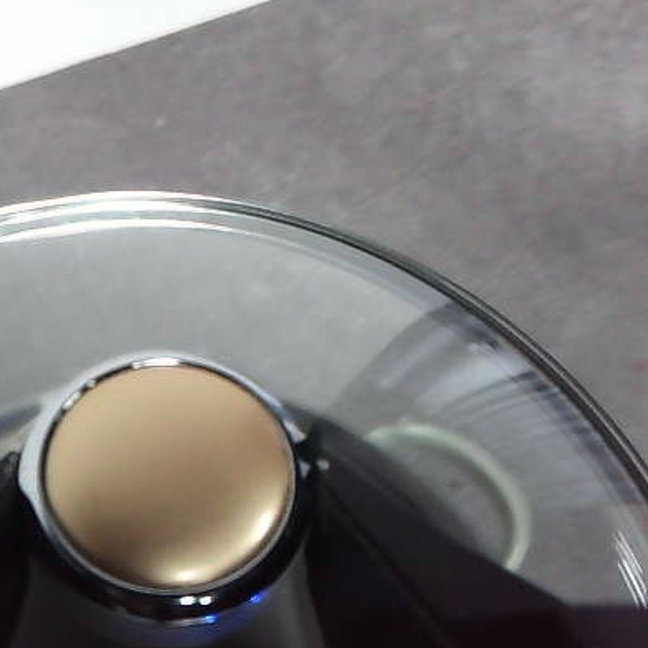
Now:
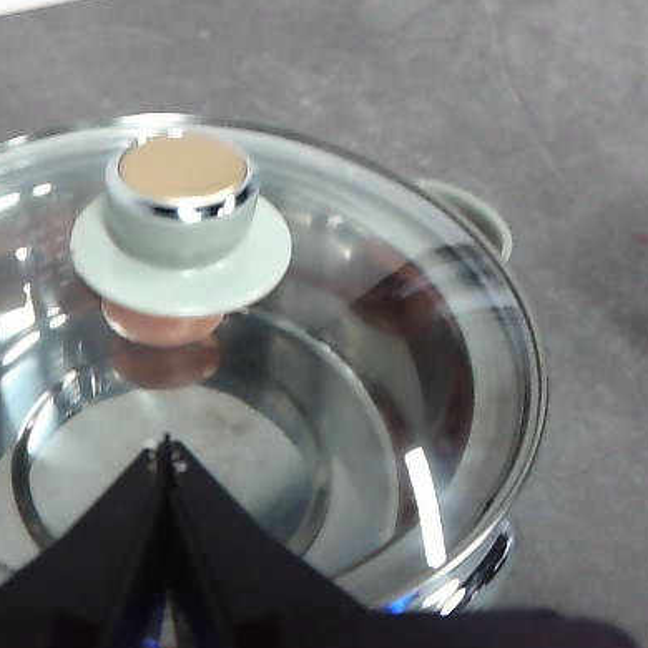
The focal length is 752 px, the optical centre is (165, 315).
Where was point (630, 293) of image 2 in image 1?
[631, 440]
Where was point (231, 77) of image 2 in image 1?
[193, 177]
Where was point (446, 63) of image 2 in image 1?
[417, 144]
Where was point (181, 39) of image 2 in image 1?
[136, 128]
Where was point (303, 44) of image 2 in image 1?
[266, 127]
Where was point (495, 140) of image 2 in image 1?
[476, 243]
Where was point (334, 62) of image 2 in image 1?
[301, 149]
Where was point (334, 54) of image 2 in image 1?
[300, 138]
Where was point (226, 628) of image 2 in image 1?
on the gripper
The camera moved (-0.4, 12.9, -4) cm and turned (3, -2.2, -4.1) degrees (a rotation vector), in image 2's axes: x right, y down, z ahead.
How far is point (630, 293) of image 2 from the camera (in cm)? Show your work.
In image 1: (631, 440)
Lens distortion: small
Without the rotation = (631, 440) rotated by (-3, 2.2, 4.1) degrees = (666, 520)
Parallax in y = 520 - 293 = 227 px
Pixels from centre = 520 - 315 = 205 px
Depth = (focal length · move down - pixels from centre · move ahead) / parallax = (752 · 12.9 - 205 · (-4)) / 227 = (9700.8 - (-820)) / 227 = 10520.8 / 227 = 46.3 cm
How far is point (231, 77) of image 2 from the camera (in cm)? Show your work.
In image 1: (193, 177)
Lens distortion: small
Without the rotation = (193, 177) rotated by (-3, 2.2, 4.1) degrees = (230, 220)
Parallax in y = 220 - 77 = 143 px
Pixels from centre = 220 - 315 = -95 px
Depth = (focal length · move down - pixels from centre · move ahead) / parallax = (752 · 12.9 - (-95) · (-4)) / 143 = (9700.8 - 380) / 143 = 9320.8 / 143 = 65.2 cm
